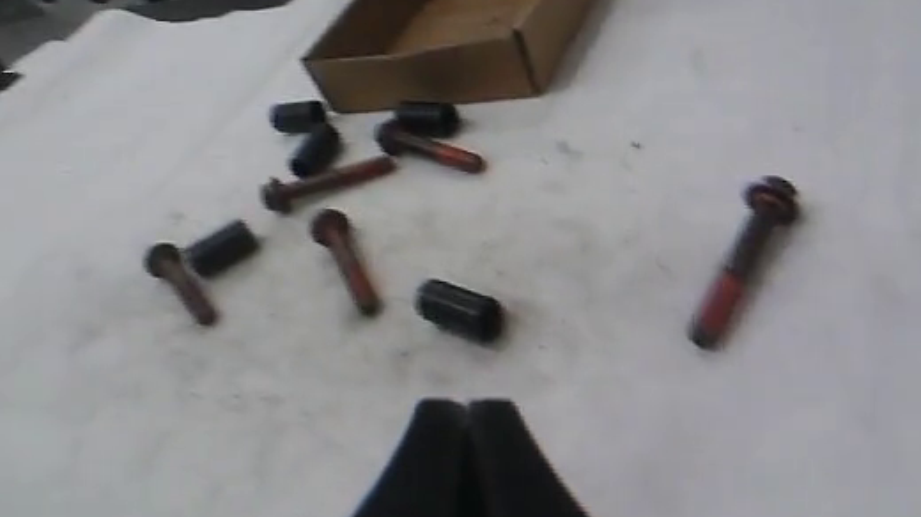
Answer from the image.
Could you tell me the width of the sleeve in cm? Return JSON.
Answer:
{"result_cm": 1.8}
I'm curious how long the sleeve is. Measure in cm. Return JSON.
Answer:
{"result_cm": 3.9}
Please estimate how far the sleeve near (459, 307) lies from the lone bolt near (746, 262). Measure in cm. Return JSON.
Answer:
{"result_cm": 11.0}
